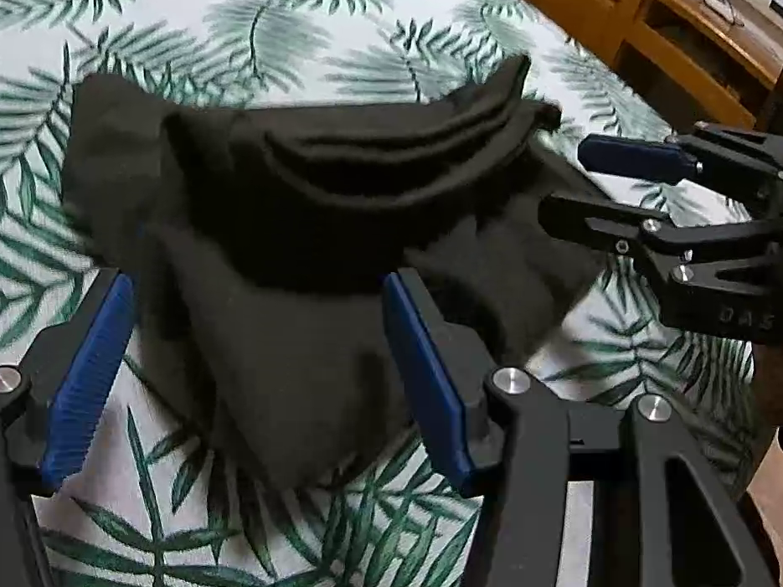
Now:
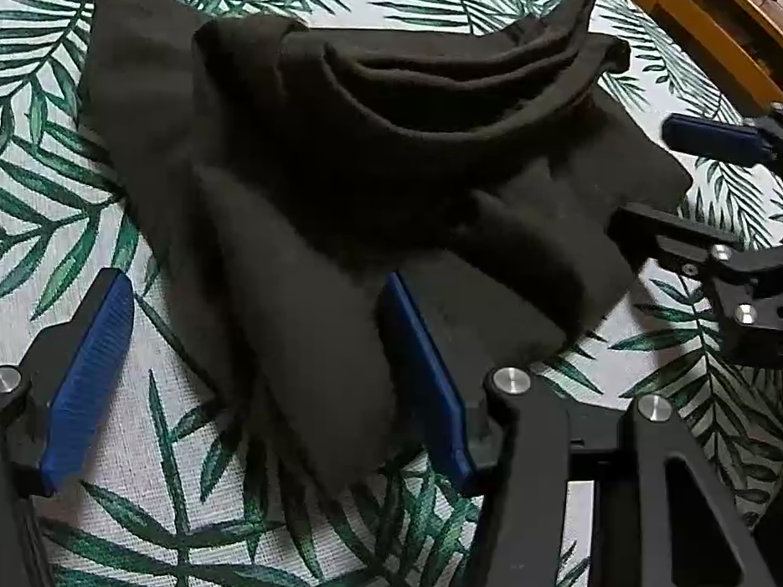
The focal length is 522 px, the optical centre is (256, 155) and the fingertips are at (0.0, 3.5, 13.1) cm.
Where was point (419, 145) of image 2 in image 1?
[353, 211]
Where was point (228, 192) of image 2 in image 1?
[191, 256]
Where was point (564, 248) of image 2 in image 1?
[490, 294]
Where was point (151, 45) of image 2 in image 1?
[124, 135]
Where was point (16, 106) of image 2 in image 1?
[8, 183]
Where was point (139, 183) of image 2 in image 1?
[115, 251]
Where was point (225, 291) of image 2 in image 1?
[190, 337]
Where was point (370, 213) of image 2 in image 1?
[307, 274]
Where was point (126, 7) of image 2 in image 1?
[100, 102]
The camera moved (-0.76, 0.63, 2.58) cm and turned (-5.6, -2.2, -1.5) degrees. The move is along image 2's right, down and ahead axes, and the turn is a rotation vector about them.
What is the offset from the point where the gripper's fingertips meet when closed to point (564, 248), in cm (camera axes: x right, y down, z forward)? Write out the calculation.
Match in image 1: (490, 294)
Lens distortion: too large to triangulate
Estimated depth: about 11.5 cm
Right of the camera: about 7.9 cm
Down from the camera: about 2.4 cm
From the fingertips = (right, down, depth) - fingertips = (7.9, 2.4, 11.5) - (0.0, 3.5, 13.1) = (7.9, -1.1, -1.6) cm
Would the fingertips close on that exact spot? no
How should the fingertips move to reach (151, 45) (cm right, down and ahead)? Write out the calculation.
Match in image 1: (124, 135)
Lens distortion: small
With the camera's turn undone = (124, 135) rotated by (5.6, 2.2, 1.5) degrees = (145, 81)
Shift in y = 81 - 45 = 36 px
Pixels from centre = 81 - 155 = -74 px
Depth = (focal length * move down - pixels from centre * move ahead) / shift = (522 * 0.63 - (-74) * 2.58) / 36 = (328.86 - (-190.92)) / 36 = 519.78 / 36 = 14.4 cm
Right of the camera = (x - centre x) * depth / focal length = (151 - 256) * 14.4 / 522 = -2.9 cm
Down from the camera = (y - centre y) * depth / focal length = (45 - 155) * 14.4 / 522 = -3.0 cm
From the fingertips = (right, down, depth) - fingertips = (-2.9, -3.0, 14.4) - (0.0, 3.5, 13.1) = (-2.9, -6.5, 1.3) cm
Would the fingertips close on that exact spot? no
